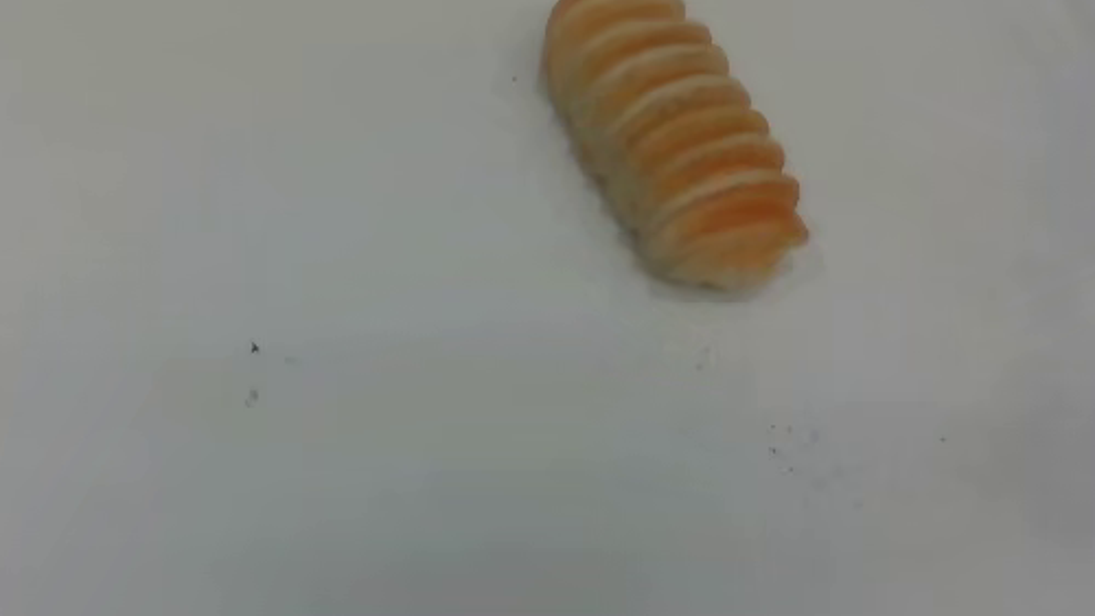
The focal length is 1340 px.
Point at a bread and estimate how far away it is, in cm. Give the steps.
Position in the image: (673, 143)
Edge pixels: (595, 179), (742, 87)
Span in the image = √((742 − 595)² + (179 − 87)²) = 173 px
Actual span ≈ 6.3 cm
Depth = focal length × actual span / span in the image = 1340 × 6.3 / 173 = 48.8 cm
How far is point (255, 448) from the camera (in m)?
0.491
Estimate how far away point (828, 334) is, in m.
0.503
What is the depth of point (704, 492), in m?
0.476
